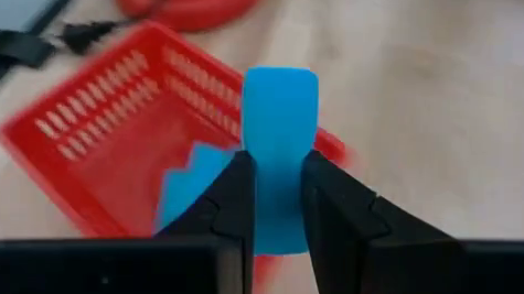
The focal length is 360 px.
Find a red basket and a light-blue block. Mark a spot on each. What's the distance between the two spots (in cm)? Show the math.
Red basket: at (96, 142), depth ≈ 23.8 cm
Light-blue block: at (279, 119), depth ≈ 9.6 cm
Gap in the image plane ≈ 10.9 cm
Depth gap = 23.8 − 9.6 = 14.2 cm
Straight-line distance = √(gap in the image plane² + depth gap²) = √(10.9² + 14.2²) = 17.9 cm
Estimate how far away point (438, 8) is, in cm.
32.9
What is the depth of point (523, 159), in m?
0.241
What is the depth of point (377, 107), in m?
0.264
